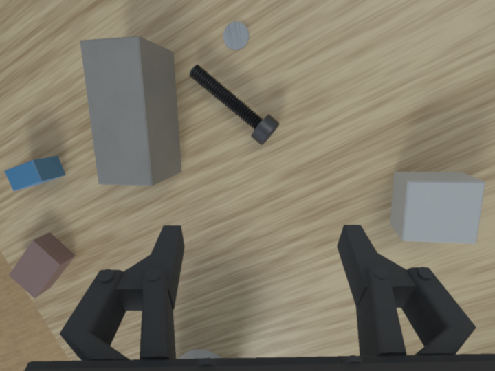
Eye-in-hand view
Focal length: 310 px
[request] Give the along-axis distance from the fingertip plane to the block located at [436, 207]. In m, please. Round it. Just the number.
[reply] 0.07
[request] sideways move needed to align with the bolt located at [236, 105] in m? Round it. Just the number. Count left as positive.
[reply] 0.01
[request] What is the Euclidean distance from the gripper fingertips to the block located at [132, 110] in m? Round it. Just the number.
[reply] 0.14
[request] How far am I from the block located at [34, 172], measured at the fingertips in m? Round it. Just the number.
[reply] 0.25
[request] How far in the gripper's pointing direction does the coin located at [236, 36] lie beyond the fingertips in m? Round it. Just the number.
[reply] 0.18
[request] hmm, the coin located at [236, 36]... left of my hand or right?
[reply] left
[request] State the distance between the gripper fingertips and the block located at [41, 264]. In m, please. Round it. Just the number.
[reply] 0.28
